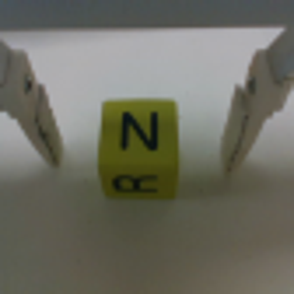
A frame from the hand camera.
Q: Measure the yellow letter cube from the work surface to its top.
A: 0.034 m.
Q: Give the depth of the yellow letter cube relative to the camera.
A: 0.153 m.
